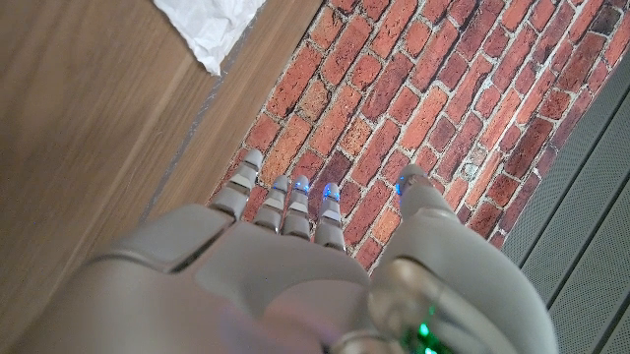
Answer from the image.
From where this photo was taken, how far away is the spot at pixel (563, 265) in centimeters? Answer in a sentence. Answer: I'd estimate 114.9 cm.
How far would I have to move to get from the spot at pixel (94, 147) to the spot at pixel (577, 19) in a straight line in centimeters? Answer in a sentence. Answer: My estimate is 113.4 cm.
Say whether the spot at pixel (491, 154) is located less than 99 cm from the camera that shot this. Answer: Yep.
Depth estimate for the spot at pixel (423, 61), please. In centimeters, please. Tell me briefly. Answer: Estimated at 58.8 cm.
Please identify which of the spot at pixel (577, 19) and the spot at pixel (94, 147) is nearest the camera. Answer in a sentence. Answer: Pretty sure it's the spot at pixel (94, 147).
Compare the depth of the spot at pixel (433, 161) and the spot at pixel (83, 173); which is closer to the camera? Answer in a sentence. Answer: I'd say the spot at pixel (83, 173).
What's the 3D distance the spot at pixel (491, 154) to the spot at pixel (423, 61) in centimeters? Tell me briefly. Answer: Close to 32.8 cm.
